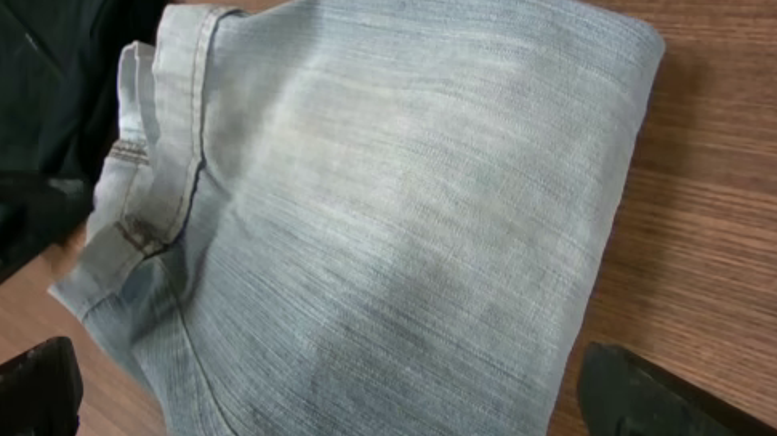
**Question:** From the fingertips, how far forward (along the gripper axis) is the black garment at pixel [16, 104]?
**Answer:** about 34.6 centimeters

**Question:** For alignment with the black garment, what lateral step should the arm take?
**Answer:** left by 27.6 centimeters

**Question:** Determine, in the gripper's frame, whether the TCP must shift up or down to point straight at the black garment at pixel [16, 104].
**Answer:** down

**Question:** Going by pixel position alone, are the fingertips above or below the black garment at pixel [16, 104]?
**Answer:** below

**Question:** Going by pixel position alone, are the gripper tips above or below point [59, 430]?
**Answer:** above

